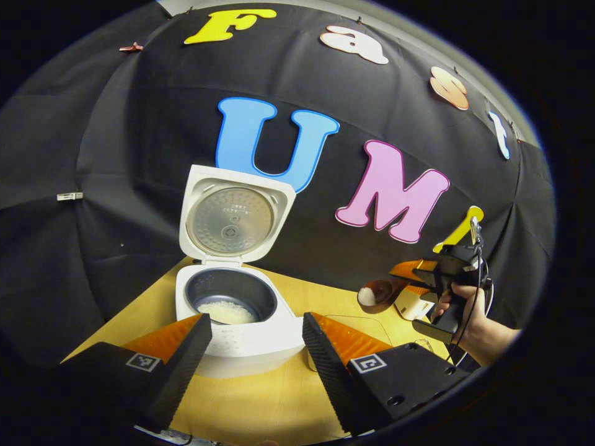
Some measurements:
Q1. Which has the lower depth value, the surface at (176, 105) or the white rice cooker at (246, 347)?
A1. the white rice cooker at (246, 347)

Q2. how about the surface at (210, 367), is it farther than 40 centimetres from the camera
Write 1 for yes and 0 for no.
A2. 0

Q3. Distance from camera to the surface at (109, 218) minus distance to the surface at (132, 337): what is it (cm)? Spell it out.
A3. twenty-one centimetres

Q4. How far away does the surface at (277, 113) sit from the point where this was shot (cm)? Spell it out.
A4. forty-seven centimetres

